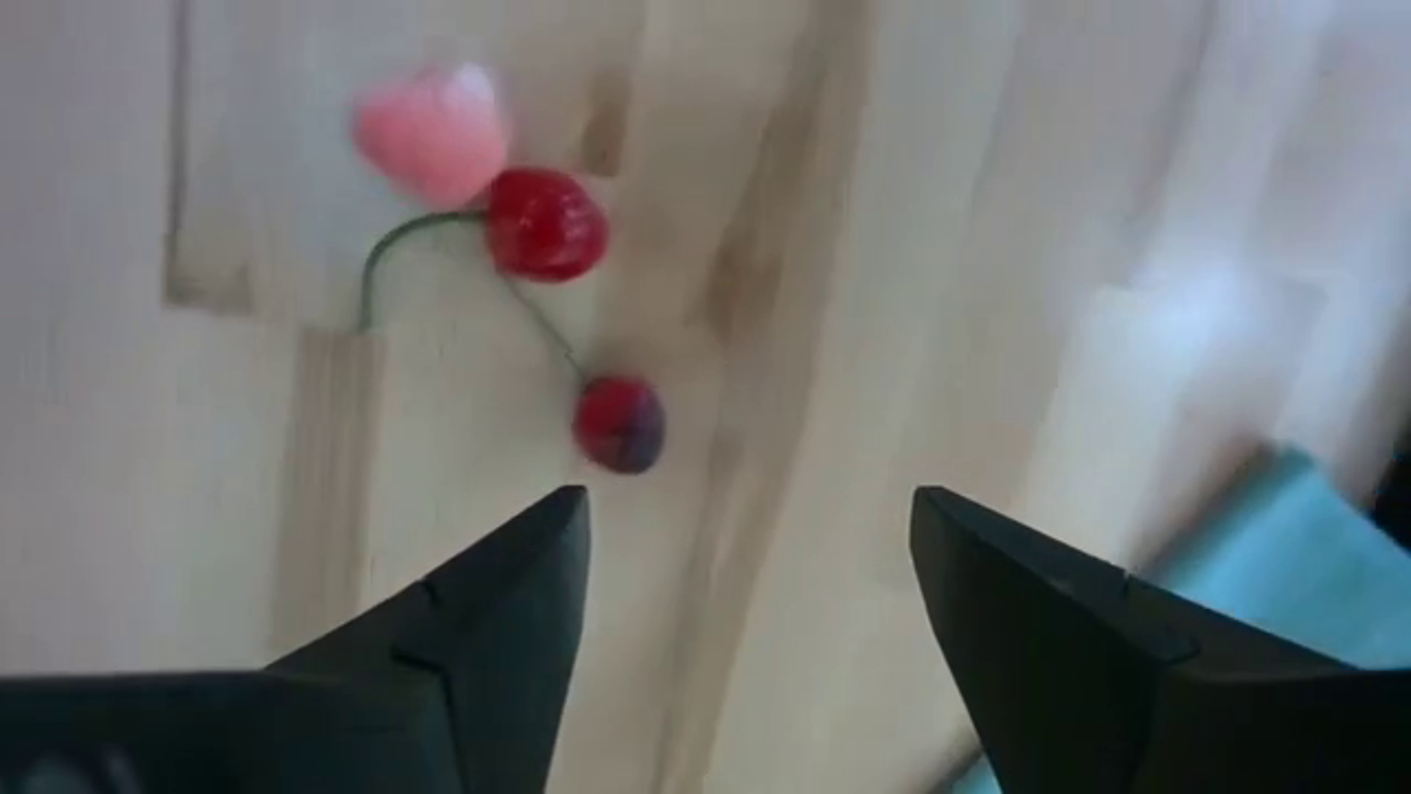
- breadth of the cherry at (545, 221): 2.4cm
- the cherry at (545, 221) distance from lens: 14.2cm
